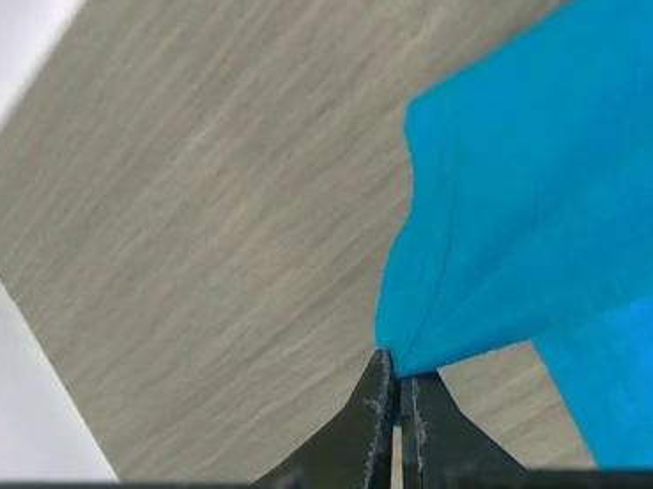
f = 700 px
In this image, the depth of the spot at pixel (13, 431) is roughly 40 cm.
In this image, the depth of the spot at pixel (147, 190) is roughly 31 cm.
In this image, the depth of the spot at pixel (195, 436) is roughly 32 cm.
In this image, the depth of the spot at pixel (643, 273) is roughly 20 cm.
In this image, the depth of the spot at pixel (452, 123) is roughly 23 cm.
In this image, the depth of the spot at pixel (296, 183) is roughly 27 cm.
